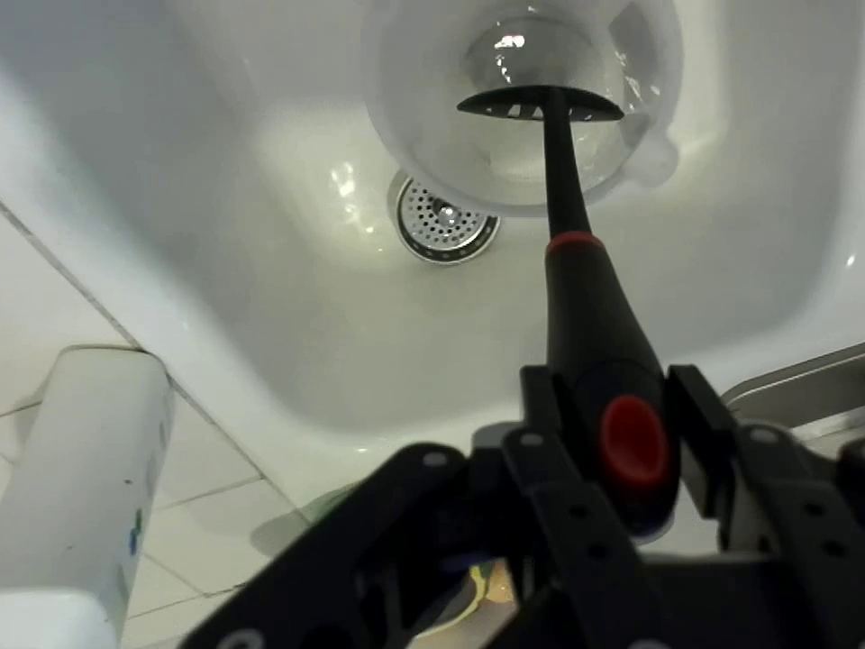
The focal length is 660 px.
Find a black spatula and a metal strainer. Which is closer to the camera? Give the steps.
Black spatula: at (597, 315), depth ≈ 17.6 cm
Metal strainer: at (445, 222), depth ≈ 50.8 cm
Compare the depths: 17.6 < 50.8
Closer to the camera: black spatula
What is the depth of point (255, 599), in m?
0.087
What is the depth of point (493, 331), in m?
0.456
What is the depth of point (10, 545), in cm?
25.6
